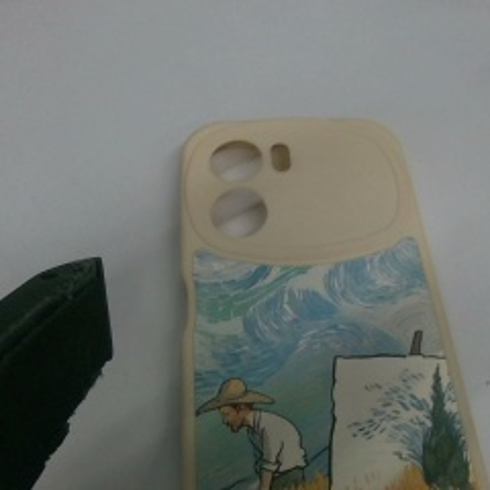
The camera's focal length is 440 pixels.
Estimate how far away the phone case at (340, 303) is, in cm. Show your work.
Physical size ≈ 7.9 cm
Opposite edges: (189, 305), (442, 303)
Size in the image = √((442 - 189)² + (305 - 303)²) = 253 px
Distance = focal length · physical size / size in the image = 440 · 7.9 / 253 = 13.7 cm
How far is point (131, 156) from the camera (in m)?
0.17
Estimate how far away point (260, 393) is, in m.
0.12
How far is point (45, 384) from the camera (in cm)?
6.6
